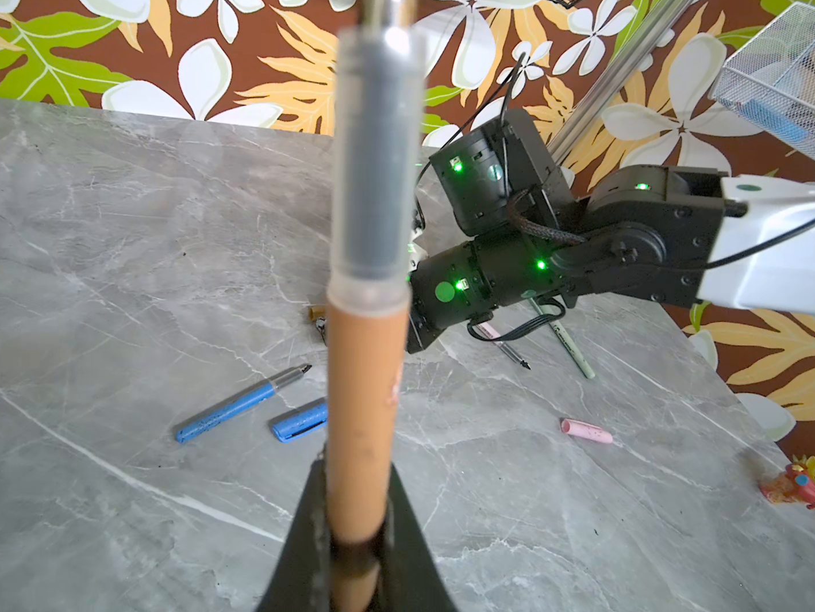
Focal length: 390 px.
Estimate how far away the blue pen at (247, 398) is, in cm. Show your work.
Physical span ≈ 12.3 cm
Edge pixels: (176, 437), (310, 365)
Span in the image = √((310 - 176)² + (437 - 365)²) = 152 px
Depth = focal length · physical span / span in the image = 390 · 12.3 / 152 = 31.6 cm
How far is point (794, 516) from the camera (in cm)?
46.1
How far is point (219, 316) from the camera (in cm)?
36.9
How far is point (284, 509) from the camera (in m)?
0.292
